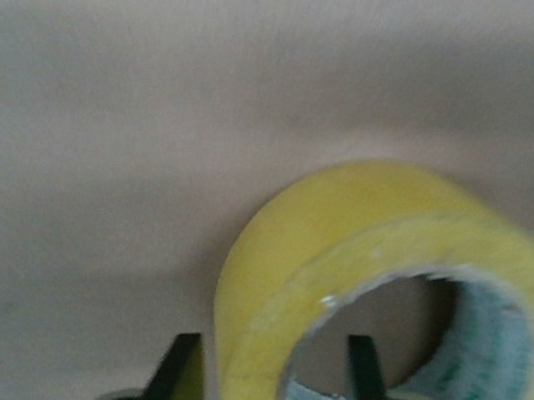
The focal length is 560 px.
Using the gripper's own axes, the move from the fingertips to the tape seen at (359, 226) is 2.3 centimeters right, 5.2 centimeters up and 2.3 centimeters back.
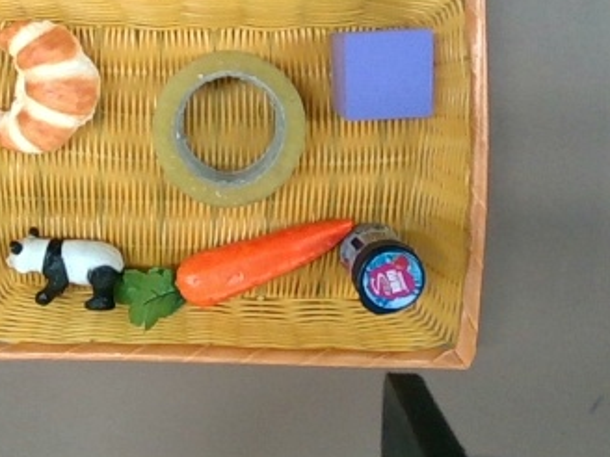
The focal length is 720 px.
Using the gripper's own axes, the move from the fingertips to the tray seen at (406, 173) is 15.9 centimeters right, 0.3 centimeters up and 40.4 centimeters forward.
